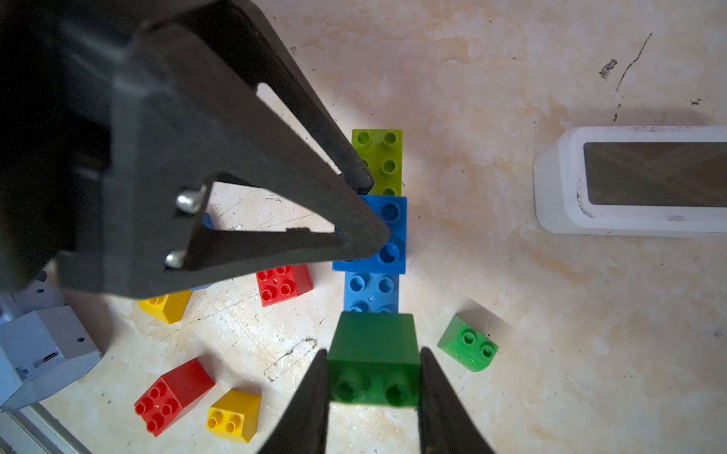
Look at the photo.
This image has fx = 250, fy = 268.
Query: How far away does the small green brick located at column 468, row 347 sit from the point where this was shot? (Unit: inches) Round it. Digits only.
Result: 8
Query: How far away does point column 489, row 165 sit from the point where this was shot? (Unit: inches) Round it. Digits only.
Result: 10
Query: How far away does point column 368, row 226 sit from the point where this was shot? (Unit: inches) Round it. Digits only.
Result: 3
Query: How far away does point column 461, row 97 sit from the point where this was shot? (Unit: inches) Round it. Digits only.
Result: 10
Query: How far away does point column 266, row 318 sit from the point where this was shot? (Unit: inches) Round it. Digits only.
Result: 10
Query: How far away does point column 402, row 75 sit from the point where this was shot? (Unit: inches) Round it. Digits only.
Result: 10
